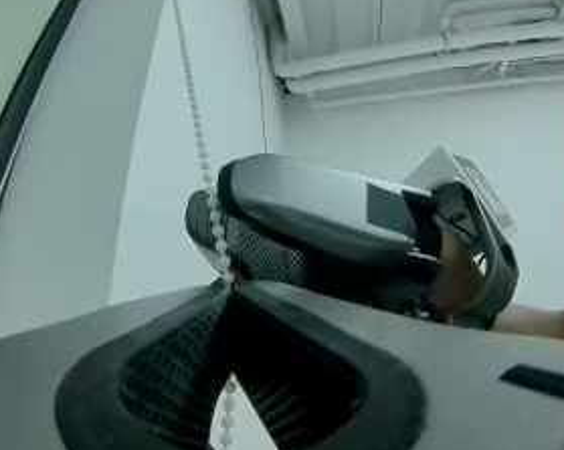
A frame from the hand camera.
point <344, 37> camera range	173.3 cm.
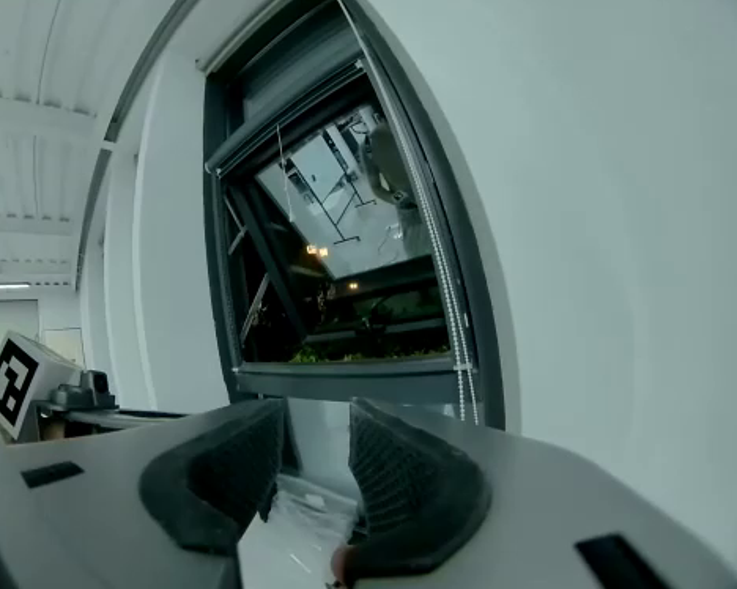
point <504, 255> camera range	17.4 cm.
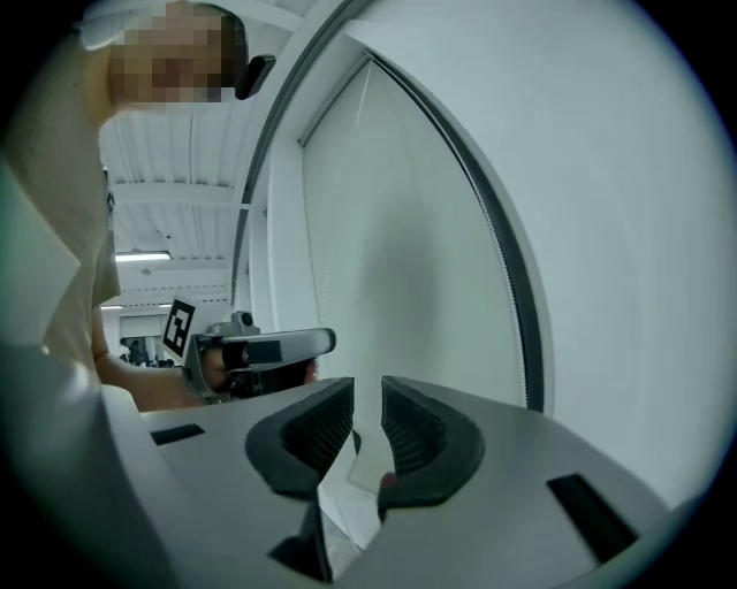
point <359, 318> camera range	55.0 cm.
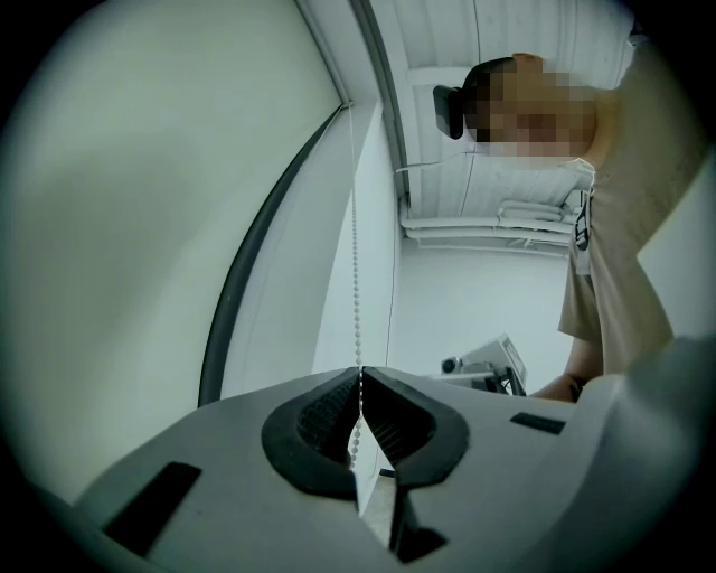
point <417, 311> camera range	164.0 cm.
